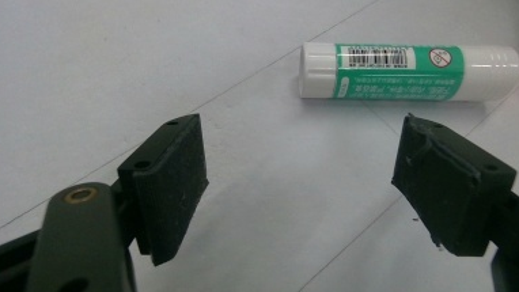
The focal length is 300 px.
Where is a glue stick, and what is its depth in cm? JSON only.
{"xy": [362, 71], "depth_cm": 12.8}
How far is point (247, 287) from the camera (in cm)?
11.2
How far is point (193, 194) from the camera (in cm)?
9.6
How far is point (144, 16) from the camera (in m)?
0.166
